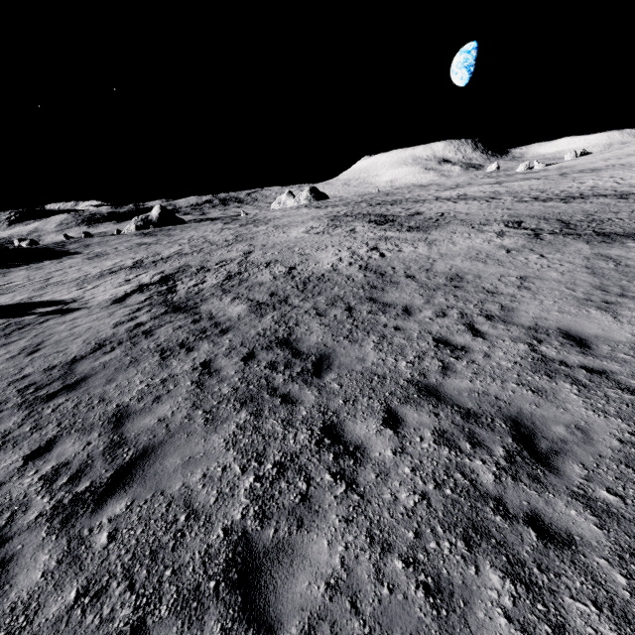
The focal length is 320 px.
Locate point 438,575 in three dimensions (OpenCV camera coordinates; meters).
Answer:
(1.14, 2.44, 3.00)

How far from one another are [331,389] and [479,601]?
3.85 meters

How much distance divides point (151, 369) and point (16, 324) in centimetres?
994

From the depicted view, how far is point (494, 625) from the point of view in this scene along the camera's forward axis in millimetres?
2619

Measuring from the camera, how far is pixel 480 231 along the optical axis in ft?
67.3

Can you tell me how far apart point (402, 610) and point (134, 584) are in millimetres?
2592

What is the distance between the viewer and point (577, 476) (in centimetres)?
393

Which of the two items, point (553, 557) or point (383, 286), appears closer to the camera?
point (553, 557)

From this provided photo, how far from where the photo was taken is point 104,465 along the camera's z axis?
4781 millimetres

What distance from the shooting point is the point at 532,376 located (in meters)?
6.07

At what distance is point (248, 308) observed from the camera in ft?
39.7

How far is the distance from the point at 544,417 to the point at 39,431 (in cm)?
873

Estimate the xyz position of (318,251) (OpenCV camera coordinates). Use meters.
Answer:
(0.10, -4.44, 21.38)

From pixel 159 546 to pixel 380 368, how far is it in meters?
4.87

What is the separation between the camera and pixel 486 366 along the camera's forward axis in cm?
657

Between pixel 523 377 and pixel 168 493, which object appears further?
pixel 523 377

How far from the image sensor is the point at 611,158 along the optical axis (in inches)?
2357

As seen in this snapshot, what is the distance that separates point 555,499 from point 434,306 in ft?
22.8

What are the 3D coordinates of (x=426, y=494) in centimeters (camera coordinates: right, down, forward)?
(132, 215, 385)

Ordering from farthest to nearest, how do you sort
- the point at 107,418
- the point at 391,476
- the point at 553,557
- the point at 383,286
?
1. the point at 383,286
2. the point at 107,418
3. the point at 391,476
4. the point at 553,557

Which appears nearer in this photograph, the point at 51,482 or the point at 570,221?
the point at 51,482

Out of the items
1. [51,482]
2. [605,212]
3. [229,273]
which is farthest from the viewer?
[605,212]

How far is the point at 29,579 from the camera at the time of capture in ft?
10.8
